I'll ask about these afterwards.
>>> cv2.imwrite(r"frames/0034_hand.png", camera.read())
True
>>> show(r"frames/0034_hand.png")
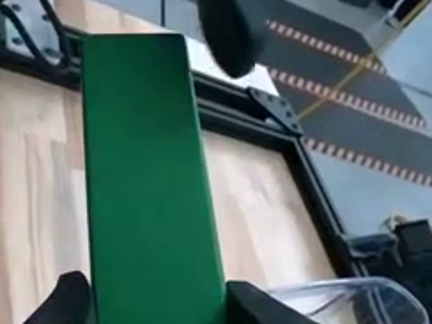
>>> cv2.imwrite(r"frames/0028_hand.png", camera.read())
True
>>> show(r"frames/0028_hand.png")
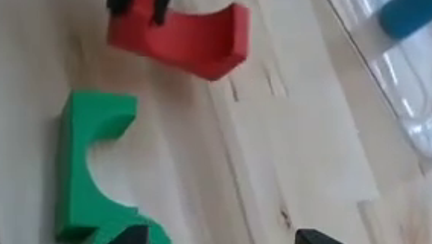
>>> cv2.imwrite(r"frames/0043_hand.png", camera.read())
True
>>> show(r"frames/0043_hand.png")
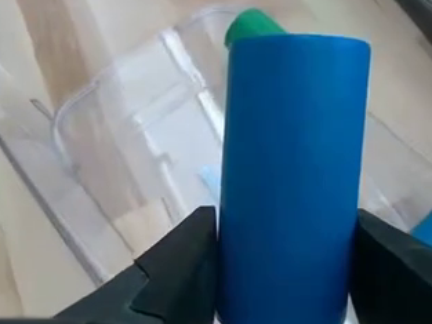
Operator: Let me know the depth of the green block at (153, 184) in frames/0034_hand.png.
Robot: The image puts the green block at (153, 184) in frames/0034_hand.png at a depth of 11.4 cm.
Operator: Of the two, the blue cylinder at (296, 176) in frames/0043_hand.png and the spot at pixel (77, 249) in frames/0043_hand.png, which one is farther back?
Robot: When the blue cylinder at (296, 176) in frames/0043_hand.png and the spot at pixel (77, 249) in frames/0043_hand.png are compared by camera distance, the farther is the spot at pixel (77, 249) in frames/0043_hand.png.
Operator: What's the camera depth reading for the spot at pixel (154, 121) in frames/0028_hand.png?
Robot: Relative to the camera, the spot at pixel (154, 121) in frames/0028_hand.png sits at a depth of 25.4 cm.
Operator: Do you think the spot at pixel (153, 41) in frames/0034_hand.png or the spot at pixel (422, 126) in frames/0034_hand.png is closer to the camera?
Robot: When the spot at pixel (153, 41) in frames/0034_hand.png and the spot at pixel (422, 126) in frames/0034_hand.png are compared by distance to the camera, the closer is the spot at pixel (153, 41) in frames/0034_hand.png.
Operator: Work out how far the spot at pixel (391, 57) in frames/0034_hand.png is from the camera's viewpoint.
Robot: The camera is separated from the spot at pixel (391, 57) in frames/0034_hand.png by 440.2 cm.
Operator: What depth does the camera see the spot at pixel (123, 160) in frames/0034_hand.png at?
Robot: The z-distance from the camera to the spot at pixel (123, 160) in frames/0034_hand.png is 11.6 cm.
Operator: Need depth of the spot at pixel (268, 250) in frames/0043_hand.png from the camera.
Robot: In camera coordinates, the spot at pixel (268, 250) in frames/0043_hand.png has a depth of 8.9 cm.
